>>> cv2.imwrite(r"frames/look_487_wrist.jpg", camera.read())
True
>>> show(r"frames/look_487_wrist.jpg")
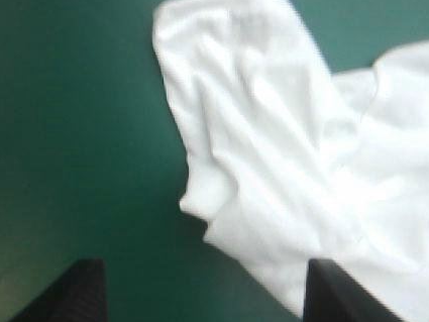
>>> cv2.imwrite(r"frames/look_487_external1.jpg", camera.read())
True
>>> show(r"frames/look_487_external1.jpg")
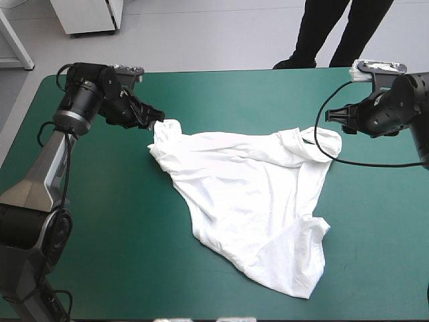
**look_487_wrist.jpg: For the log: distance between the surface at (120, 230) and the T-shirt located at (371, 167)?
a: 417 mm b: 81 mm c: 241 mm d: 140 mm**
d

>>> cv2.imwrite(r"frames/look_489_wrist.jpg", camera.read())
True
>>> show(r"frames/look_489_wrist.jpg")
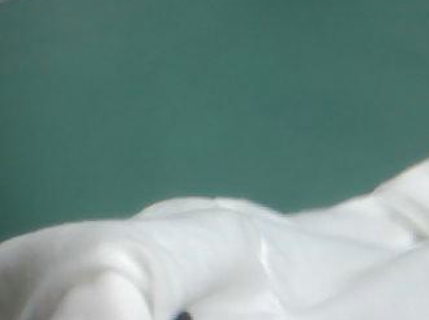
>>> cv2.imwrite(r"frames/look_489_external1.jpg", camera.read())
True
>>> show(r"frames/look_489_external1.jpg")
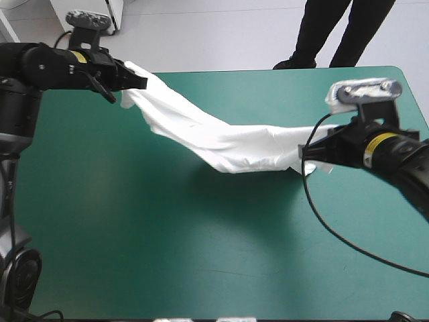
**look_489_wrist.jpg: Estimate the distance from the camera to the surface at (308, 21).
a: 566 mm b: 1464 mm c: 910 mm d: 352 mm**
a

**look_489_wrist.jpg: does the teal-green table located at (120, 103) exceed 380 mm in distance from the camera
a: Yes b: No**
a

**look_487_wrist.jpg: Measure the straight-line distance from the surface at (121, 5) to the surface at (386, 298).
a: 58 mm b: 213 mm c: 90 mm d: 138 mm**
b

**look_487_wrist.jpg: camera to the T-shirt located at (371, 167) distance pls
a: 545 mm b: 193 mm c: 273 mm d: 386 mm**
c

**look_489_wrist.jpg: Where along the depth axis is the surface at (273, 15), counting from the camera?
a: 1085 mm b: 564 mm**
b

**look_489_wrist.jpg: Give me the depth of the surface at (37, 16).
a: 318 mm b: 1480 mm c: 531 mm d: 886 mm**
c

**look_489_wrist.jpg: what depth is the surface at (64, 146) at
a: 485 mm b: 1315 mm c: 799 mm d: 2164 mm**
a

